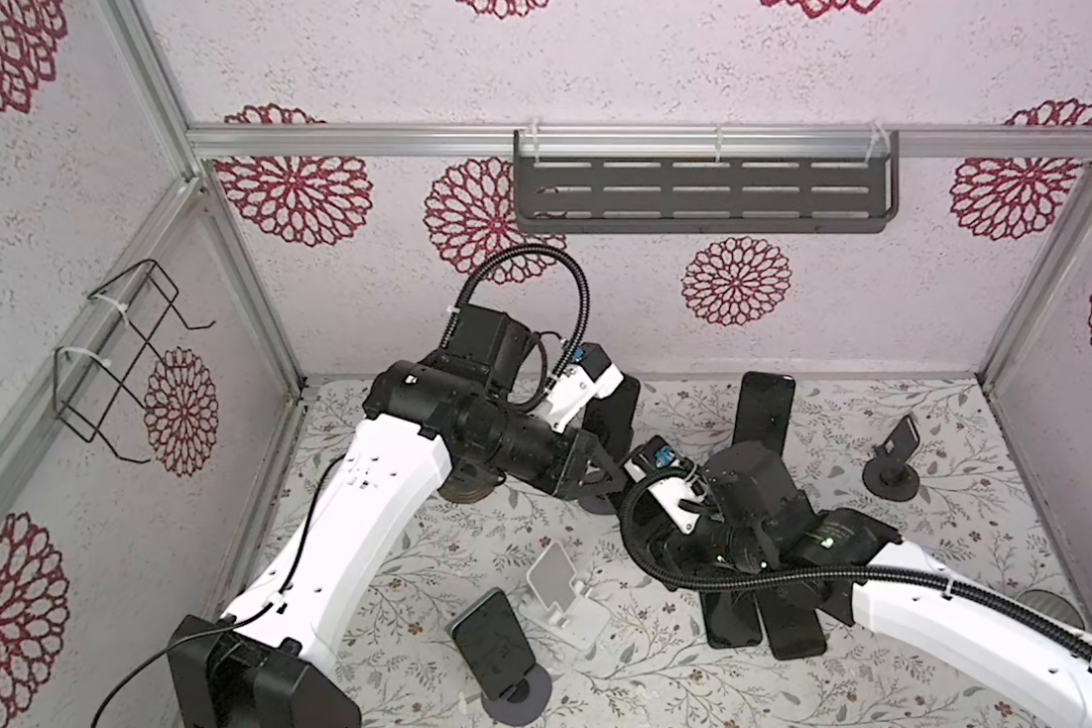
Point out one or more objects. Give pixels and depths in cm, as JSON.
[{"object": "middle centre phone", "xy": [786, 597], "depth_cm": 60.0}, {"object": "black stand", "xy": [891, 475], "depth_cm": 107.5}, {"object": "front left phone", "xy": [491, 640], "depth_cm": 102.3}, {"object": "grey round stand front", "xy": [531, 692], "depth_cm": 90.0}, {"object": "white phone stand", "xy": [573, 609], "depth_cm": 94.5}]
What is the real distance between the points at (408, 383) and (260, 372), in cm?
77.5
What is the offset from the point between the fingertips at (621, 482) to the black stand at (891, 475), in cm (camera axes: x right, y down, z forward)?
39.7, 0.4, 32.1
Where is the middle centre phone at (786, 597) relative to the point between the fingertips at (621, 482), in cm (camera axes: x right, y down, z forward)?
13.2, 8.7, -15.4
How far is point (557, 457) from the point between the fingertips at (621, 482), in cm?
10.4
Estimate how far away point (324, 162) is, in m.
0.986
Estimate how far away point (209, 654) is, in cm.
43.8
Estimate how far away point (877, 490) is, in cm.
109.5
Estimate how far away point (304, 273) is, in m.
1.122
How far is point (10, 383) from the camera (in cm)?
69.6
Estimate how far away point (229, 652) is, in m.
0.485
